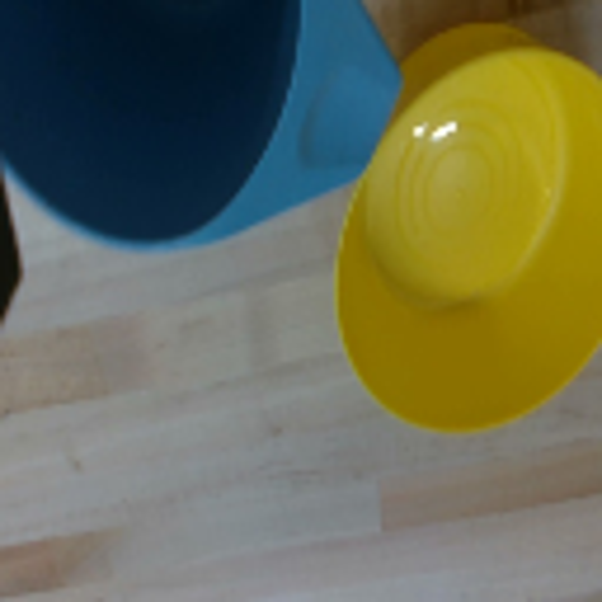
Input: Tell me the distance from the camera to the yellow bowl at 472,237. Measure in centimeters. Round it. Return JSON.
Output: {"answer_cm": 25}
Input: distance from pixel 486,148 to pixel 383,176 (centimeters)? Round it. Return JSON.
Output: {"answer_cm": 4}
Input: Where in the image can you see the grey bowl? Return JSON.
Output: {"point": null}
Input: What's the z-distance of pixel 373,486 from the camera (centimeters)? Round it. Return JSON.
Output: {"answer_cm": 33}
